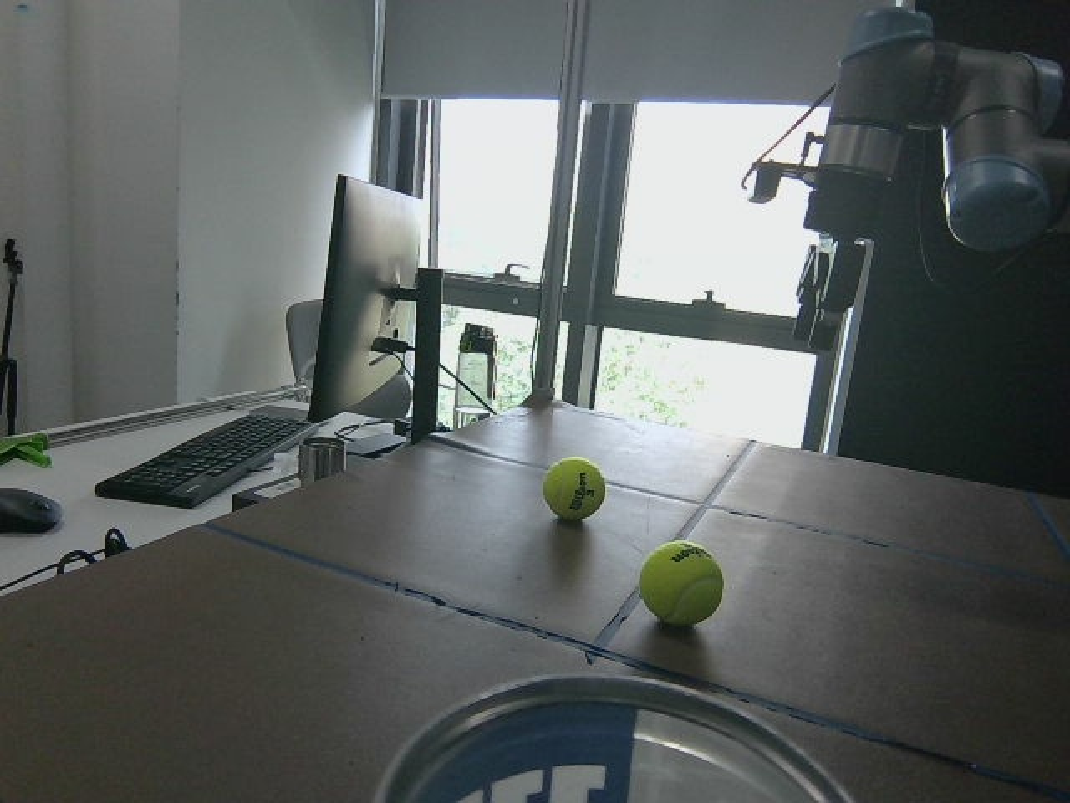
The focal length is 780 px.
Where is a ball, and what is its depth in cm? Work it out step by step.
Pixel: (681, 581)
Endpoints: (639, 583), (723, 583)
Apparent size = 723 − 639 = 84 px
Real size ≈ 6.6 cm
Distance from the camera = focal length × real size ÷ apparent size = 780 × 6.6 ÷ 84 = 61.3 cm
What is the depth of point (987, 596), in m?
0.755
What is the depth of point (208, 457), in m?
1.202
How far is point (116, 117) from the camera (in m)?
2.195
